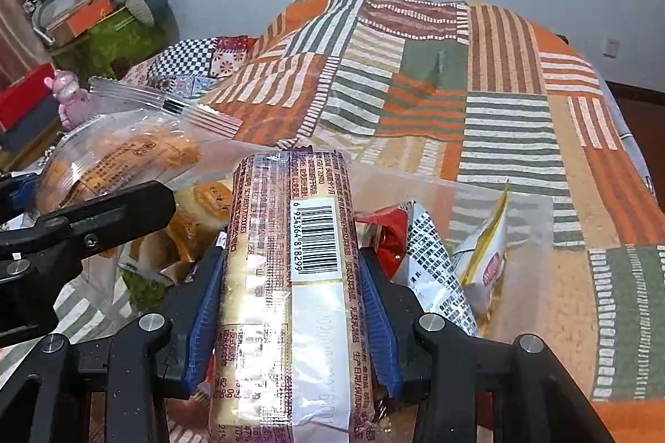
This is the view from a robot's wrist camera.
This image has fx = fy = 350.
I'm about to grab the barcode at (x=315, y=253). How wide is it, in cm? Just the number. 1.5
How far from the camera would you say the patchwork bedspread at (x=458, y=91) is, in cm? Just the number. 44.4
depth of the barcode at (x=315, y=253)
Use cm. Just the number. 10.2
